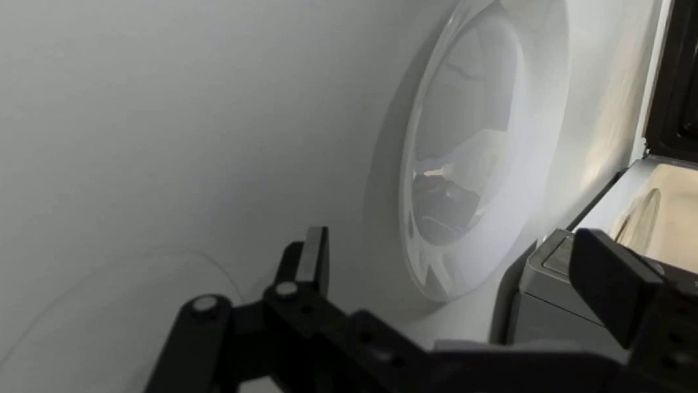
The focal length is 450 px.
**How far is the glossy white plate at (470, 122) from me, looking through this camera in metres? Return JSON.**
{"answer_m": 0.246}

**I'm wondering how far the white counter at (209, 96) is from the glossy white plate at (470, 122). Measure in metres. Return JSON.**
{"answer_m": 0.161}

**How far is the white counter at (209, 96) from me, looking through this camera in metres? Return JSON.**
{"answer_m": 0.127}

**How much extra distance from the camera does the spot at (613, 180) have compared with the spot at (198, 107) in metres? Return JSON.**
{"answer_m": 0.463}

